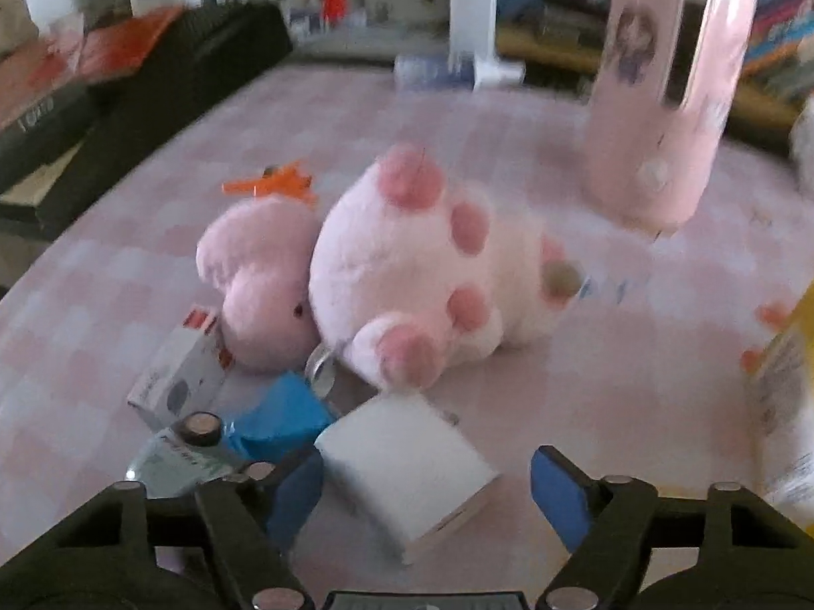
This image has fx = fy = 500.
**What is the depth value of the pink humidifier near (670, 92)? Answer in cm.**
21.6cm

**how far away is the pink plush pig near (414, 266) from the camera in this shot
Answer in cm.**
16.5cm

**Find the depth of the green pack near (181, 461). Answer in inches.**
5.2in

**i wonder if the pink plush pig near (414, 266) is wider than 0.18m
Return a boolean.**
False

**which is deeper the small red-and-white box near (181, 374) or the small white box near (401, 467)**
The small red-and-white box

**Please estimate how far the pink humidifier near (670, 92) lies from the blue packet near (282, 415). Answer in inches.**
9.5in

